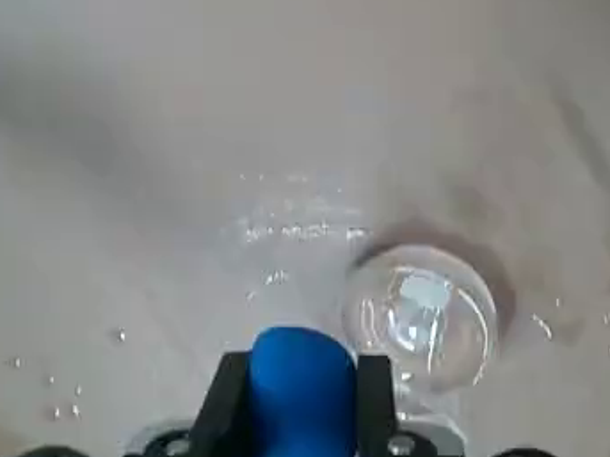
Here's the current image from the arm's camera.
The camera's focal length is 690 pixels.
1. Estimate the distance from the camera to the pipette at x=297, y=415. (in millimetres)
About 130 millimeters.
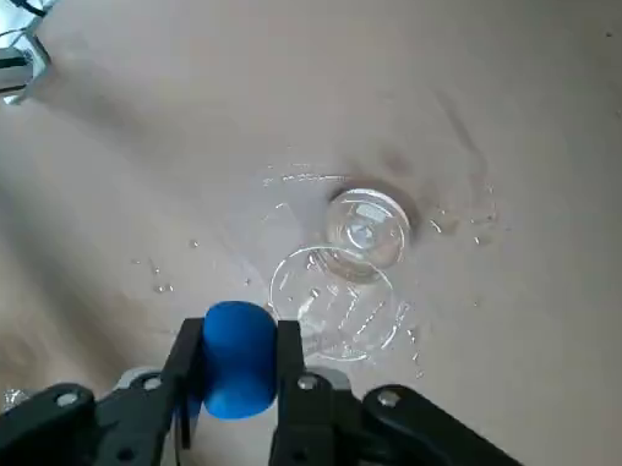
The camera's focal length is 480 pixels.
2. Estimate the distance from the camera to the blue-bulbed pipette. (in millimetres)
About 130 millimeters.
